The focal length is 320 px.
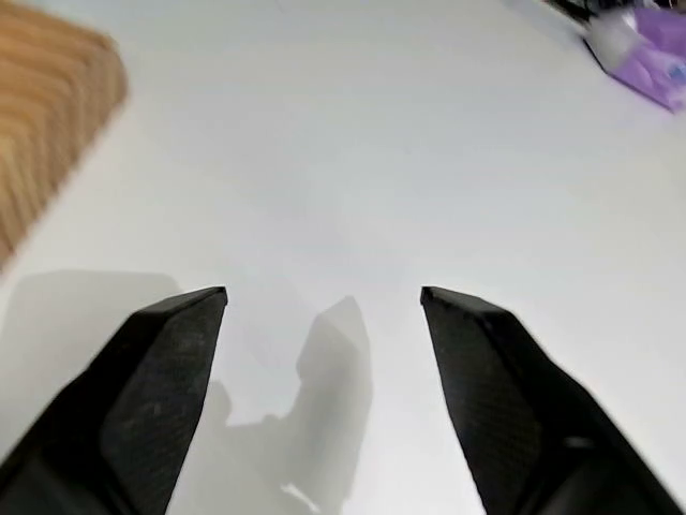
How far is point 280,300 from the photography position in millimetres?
121

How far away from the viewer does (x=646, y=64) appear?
1.124 feet

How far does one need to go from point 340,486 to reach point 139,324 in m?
0.07

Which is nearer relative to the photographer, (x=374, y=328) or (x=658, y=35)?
(x=374, y=328)

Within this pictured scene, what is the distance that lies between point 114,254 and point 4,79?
0.07 metres

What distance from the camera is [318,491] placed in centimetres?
9.6

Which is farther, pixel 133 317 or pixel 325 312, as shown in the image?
pixel 325 312

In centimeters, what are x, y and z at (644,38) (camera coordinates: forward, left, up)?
(33.1, -32.3, 25.0)

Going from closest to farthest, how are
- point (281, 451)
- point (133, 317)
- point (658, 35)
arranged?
point (133, 317) < point (281, 451) < point (658, 35)

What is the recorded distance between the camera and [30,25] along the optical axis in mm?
116

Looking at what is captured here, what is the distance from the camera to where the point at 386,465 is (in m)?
0.10

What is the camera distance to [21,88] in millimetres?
105

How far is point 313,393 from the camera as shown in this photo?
4.30 inches

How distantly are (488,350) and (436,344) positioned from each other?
2.8 centimetres

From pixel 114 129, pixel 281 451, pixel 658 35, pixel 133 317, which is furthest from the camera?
pixel 658 35

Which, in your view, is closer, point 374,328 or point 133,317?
point 133,317

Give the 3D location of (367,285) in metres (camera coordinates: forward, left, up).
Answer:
(0.135, -0.012, -0.004)

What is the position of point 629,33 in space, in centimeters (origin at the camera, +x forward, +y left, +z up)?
(33.6, -31.1, 25.8)

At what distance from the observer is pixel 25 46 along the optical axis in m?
0.11

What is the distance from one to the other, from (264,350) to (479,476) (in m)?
0.07

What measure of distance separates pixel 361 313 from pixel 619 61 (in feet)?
1.46

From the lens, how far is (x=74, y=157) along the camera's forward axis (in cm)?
11.9
